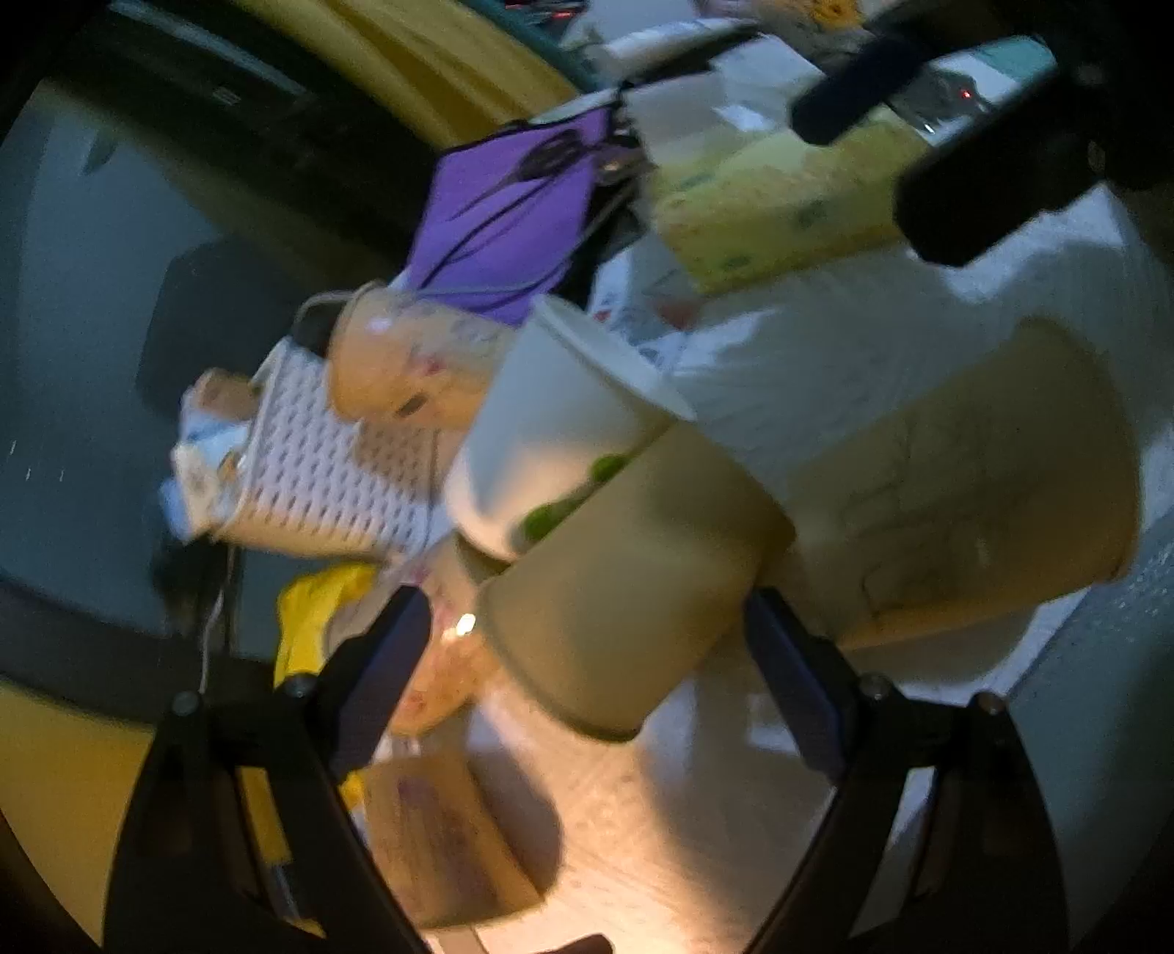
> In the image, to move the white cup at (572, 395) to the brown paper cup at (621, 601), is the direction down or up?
down
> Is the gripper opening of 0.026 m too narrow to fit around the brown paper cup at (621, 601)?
yes
